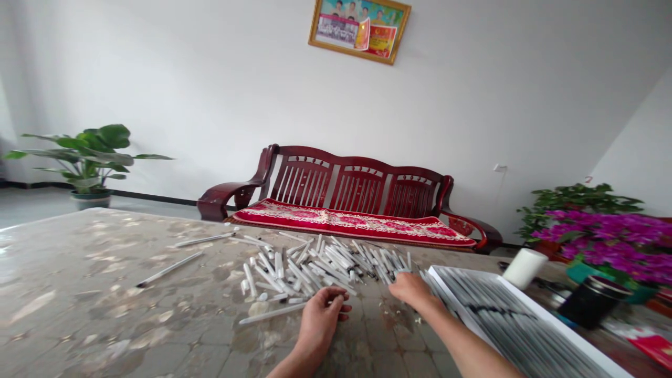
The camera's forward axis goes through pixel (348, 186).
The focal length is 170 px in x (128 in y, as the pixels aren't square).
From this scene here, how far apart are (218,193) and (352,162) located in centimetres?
100.5

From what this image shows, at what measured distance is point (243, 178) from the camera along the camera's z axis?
1.474 meters

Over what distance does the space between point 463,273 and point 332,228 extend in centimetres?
64.0

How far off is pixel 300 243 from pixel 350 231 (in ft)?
1.456

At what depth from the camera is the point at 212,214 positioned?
86.3 cm

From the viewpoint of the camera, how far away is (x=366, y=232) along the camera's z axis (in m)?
1.003

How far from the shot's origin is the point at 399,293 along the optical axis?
374 millimetres

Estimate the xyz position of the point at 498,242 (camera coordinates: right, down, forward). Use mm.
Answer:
(967, 480, 1067)

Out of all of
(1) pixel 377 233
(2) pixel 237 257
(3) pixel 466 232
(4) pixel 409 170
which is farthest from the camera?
(4) pixel 409 170

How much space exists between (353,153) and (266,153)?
0.766 meters

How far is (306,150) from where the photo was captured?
145.0 centimetres

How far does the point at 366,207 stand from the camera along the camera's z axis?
1497 millimetres

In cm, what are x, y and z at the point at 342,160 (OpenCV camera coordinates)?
(-5.8, -30.8, 143.8)

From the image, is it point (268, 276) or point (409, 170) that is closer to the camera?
point (268, 276)

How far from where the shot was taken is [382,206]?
1.498 meters

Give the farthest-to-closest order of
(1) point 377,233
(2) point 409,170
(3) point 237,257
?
(2) point 409,170, (1) point 377,233, (3) point 237,257

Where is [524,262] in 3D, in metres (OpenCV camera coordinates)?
(0.585, 0.336, 0.549)

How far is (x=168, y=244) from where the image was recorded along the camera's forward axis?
0.474m

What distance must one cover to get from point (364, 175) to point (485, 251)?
1112mm

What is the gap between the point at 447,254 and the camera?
712mm

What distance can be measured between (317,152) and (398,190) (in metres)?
0.869

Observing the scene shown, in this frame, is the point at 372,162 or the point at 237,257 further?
the point at 372,162

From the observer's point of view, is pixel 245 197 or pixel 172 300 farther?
pixel 245 197
